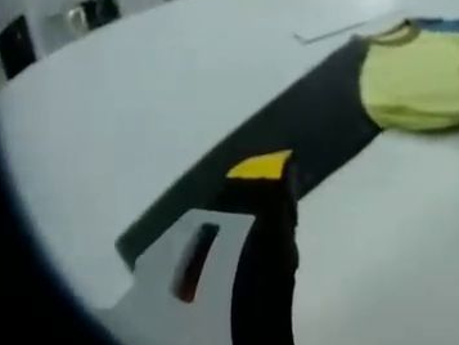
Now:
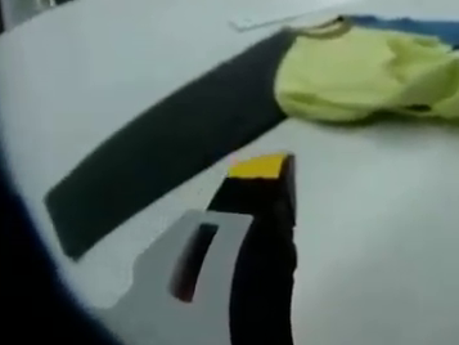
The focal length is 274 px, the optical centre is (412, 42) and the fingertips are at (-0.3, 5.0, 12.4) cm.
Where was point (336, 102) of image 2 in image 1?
[428, 111]
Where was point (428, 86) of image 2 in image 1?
out of view
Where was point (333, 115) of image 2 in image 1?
[427, 124]
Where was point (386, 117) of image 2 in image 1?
out of view
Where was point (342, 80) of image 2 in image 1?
[428, 88]
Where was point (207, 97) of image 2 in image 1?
[297, 115]
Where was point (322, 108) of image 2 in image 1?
[415, 118]
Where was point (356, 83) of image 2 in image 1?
[443, 90]
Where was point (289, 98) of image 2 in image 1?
[380, 111]
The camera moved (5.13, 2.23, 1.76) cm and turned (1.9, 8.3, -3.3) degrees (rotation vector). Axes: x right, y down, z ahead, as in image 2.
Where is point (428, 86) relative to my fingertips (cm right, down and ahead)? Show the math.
In image 1: out of view, so can't triangulate
Depth by eye ≈ 27.8 cm
Right of the camera ≈ 1.7 cm
Down from the camera ≈ 4.6 cm
Offset = (right, down, depth) − fingertips = (1.7, 4.6, 27.8) − (-0.3, 5.0, 12.4) = (2.0, -0.4, 15.4) cm
If I closed now, would that point be between the fingertips? no
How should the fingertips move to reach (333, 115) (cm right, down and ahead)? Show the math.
In image 1: (427, 124)
Lens distortion: too large to triangulate
Depth by eye ≈ 25.7 cm
Right of the camera ≈ -7.8 cm
Down from the camera ≈ 7.3 cm
Offset = (right, down, depth) − fingertips = (-7.8, 7.3, 25.7) − (-0.3, 5.0, 12.4) = (-7.5, 2.3, 13.3) cm
If I closed now, would that point be between the fingertips? no
